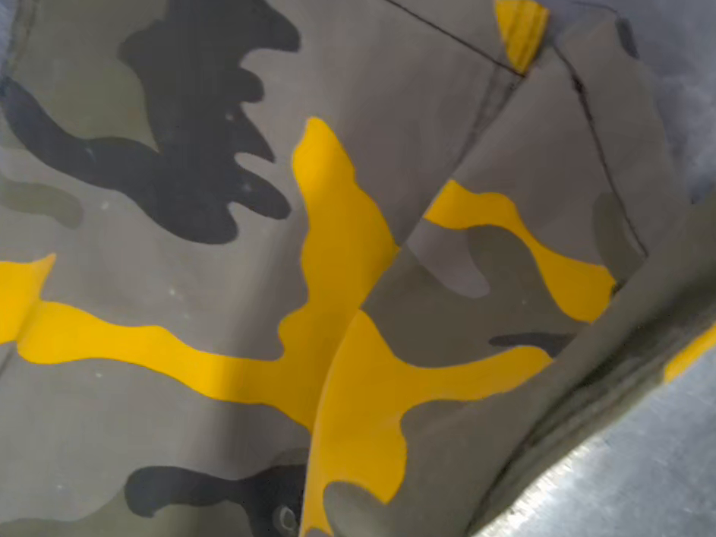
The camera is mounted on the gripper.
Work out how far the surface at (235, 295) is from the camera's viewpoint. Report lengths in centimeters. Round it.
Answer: 22 centimeters
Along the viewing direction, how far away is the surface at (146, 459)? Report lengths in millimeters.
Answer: 260 millimeters
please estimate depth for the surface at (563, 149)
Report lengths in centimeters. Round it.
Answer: 17 centimeters
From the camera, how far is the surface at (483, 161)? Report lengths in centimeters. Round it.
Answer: 18 centimeters
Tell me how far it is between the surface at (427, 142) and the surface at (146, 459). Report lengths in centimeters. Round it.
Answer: 20 centimeters
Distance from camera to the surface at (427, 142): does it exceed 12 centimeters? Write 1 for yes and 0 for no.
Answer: 1
